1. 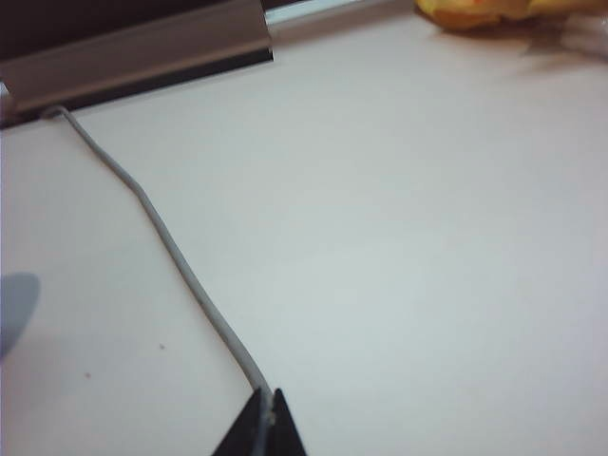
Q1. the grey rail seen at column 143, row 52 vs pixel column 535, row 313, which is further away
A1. grey rail seen at column 143, row 52

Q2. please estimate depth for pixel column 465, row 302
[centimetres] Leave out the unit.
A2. 22.8

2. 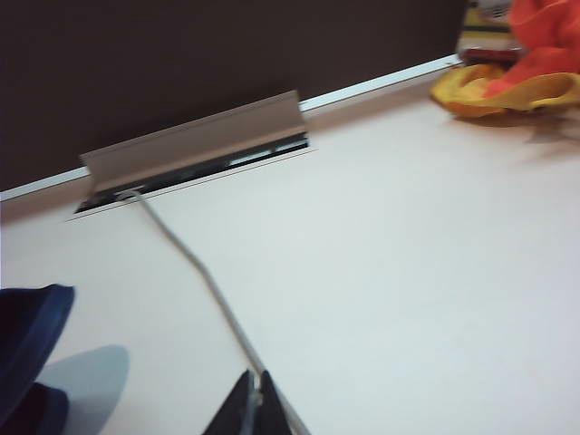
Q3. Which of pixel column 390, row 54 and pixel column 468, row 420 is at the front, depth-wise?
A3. pixel column 468, row 420

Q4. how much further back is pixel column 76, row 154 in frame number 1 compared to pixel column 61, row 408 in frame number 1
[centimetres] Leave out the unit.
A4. 22.1

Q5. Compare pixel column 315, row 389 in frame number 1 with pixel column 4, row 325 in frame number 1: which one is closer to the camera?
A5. pixel column 315, row 389 in frame number 1

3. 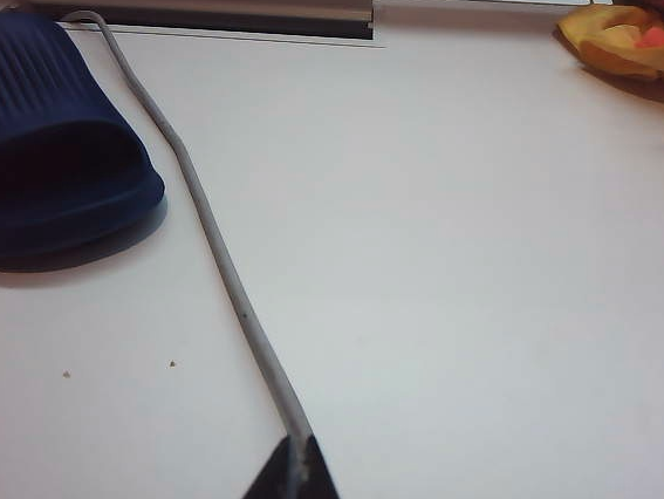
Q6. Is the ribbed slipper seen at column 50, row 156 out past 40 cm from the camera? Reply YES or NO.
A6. NO

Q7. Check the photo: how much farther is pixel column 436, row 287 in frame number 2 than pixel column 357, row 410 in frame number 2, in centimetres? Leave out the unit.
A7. 6.2

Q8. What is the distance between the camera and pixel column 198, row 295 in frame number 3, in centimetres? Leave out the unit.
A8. 26.3

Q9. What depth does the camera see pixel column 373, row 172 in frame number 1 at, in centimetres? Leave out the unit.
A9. 32.7

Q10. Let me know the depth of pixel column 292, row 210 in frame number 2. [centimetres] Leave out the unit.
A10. 47.7

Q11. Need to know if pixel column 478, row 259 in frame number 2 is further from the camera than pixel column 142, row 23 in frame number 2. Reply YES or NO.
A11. NO

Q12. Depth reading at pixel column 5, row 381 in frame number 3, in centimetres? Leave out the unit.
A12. 22.5

